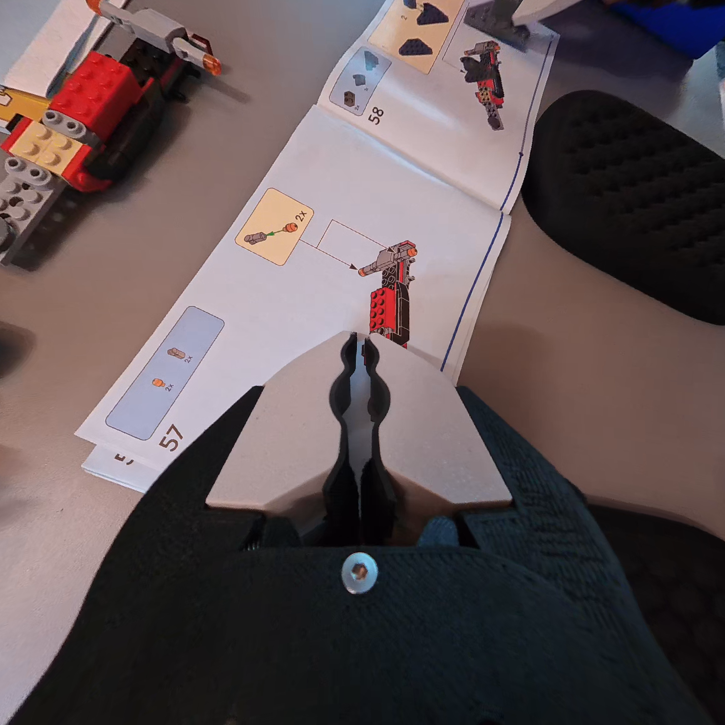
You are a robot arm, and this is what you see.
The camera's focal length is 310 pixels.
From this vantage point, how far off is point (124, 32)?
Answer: Approx. 15.9 cm.
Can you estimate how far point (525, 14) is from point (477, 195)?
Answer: Approx. 14.2 cm.
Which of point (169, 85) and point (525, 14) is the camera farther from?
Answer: Point (525, 14).
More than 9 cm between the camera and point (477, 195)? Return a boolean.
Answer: True
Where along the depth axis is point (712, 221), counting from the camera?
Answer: Approx. 19.4 cm.
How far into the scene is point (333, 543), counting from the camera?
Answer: Approx. 12.4 cm.
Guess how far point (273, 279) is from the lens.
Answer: Approx. 14.6 cm.
